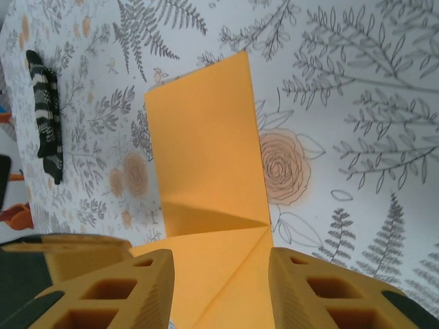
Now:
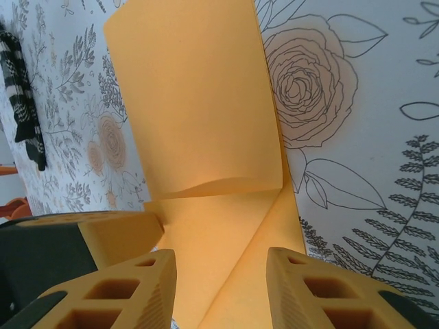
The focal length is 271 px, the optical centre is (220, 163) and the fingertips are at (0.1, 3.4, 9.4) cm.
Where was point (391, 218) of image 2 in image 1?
[325, 253]
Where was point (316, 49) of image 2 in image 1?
[289, 149]
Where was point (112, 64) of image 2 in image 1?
[146, 118]
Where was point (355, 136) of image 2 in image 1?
[308, 203]
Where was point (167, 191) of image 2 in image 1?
[179, 218]
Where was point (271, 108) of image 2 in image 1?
[262, 176]
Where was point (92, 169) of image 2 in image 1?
[112, 191]
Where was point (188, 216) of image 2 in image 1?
[193, 239]
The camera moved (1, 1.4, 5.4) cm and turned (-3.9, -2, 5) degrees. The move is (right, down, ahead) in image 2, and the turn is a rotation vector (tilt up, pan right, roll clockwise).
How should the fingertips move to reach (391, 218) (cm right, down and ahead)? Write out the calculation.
Match in image 1: (325, 253)
Lens distortion: small
Corrected for the turn = (325, 253) rotated by (3.9, 2, -5) degrees = (341, 224)
Shift in x = 341 − 391 = -50 px
Pixels from centre = 341 − 220 = 121 px
Depth = (focal length × move right − pixels from centre × move ahead) ÷ shift = (271 × 1 − 121 × 5.4) ÷ (-50) = (271 − 653.4) ÷ (-50) = -382.4 ÷ (-50) = 7.6 cm
Right of the camera = (x − centre x) × depth ÷ focal length = (391 − 220) × 7.6 ÷ 271 = 4.8 cm
Down from the camera = (y − centre y) × depth ÷ focal length = (218 − 163) × 7.6 ÷ 271 = 1.5 cm
Offset = (right, down, depth) − fingertips = (4.8, 1.5, 7.6) − (0.1, 3.4, 9.4) = (4.7, -1.9, -1.8) cm
Between the fingers? no
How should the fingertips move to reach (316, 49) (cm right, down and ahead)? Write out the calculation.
Match in image 1: (289, 149)
Lens distortion: small
Corrected for the turn = (289, 149) rotated by (3.9, 2, -5) degrees = (297, 124)
Shift in y = 124 − 49 = 75 px
Pixels from centre = 124 − 163 = -39 px
Depth = (focal length × move down − pixels from centre × move ahead) ÷ shift = (271 × 1.4 − (-39) × 5.4) ÷ 75 = (379.4 − (-210.6)) ÷ 75 = 590 ÷ 75 = 7.9 cm
Right of the camera = (x − centre x) × depth ÷ focal length = (316 − 220) × 7.9 ÷ 271 = 2.8 cm
Down from the camera = (y − centre y) × depth ÷ focal length = (49 − 163) × 7.9 ÷ 271 = -3.3 cm
Offset = (right, down, depth) − fingertips = (2.8, -3.3, 7.9) − (0.1, 3.4, 9.4) = (2.7, -6.7, -1.5) cm
Between the fingers? no
